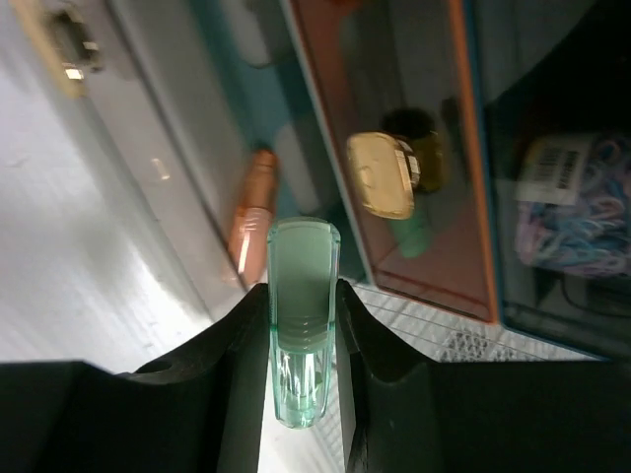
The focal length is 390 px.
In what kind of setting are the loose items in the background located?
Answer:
The items are lying in open bins or compartments beside a pale surface.
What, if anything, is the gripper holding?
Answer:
A translucent green, pen-like object
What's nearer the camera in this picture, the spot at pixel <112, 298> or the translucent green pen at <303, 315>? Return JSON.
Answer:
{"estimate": "translucent green pen at <303, 315>"}
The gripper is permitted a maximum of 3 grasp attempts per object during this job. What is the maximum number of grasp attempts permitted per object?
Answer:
A maximum of 3 grasp attempts is permitted per object.
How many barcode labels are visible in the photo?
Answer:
One barcode label
